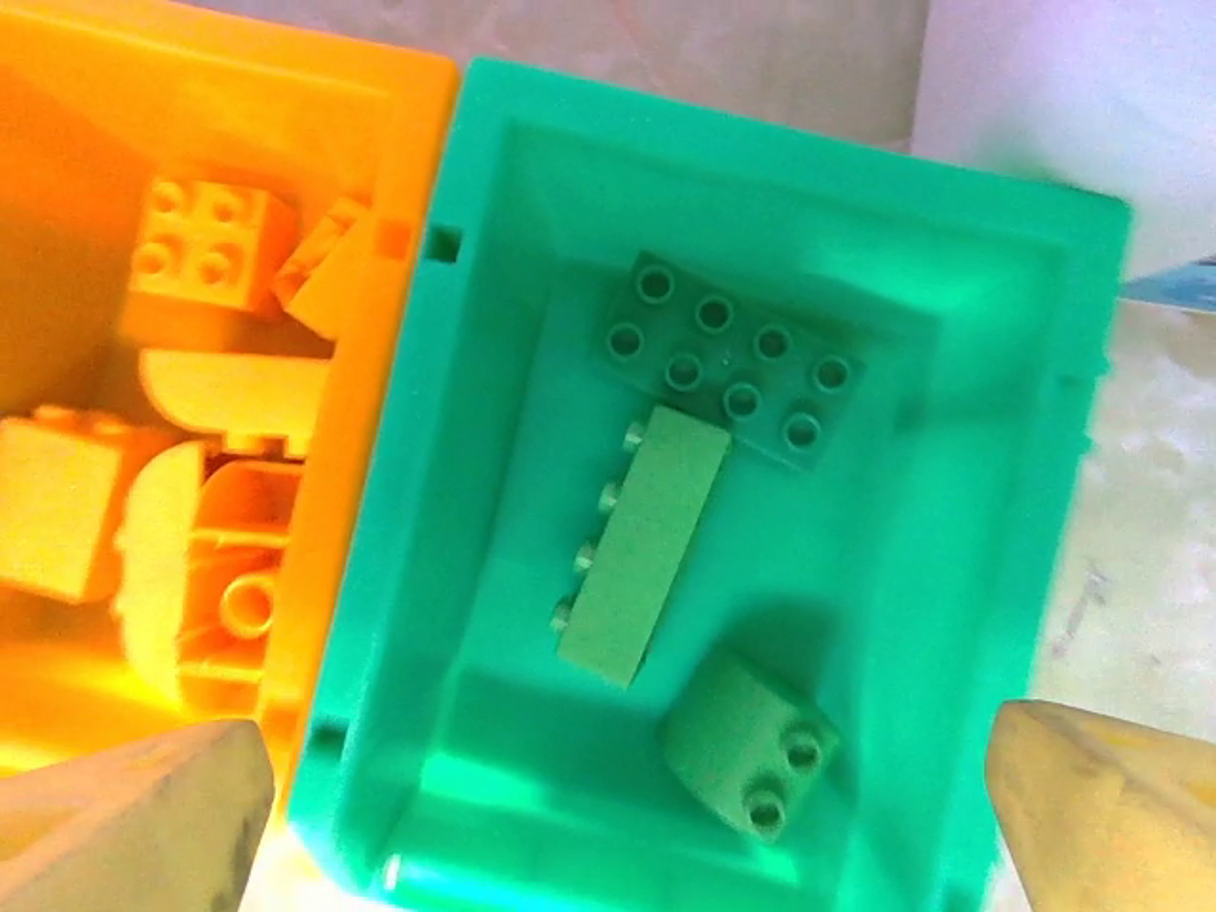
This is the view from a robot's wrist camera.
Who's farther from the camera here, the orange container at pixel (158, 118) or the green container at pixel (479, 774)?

Of the pair the orange container at pixel (158, 118) and the green container at pixel (479, 774), the one farther out is the green container.

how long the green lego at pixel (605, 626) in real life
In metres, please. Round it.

At its longest, the green lego at pixel (605, 626) measures roughly 0.06 m.

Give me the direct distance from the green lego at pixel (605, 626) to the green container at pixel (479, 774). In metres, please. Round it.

distance from the green lego at pixel (605, 626) to the green container at pixel (479, 774) is roughly 0.06 m

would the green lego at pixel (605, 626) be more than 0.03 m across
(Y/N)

N.

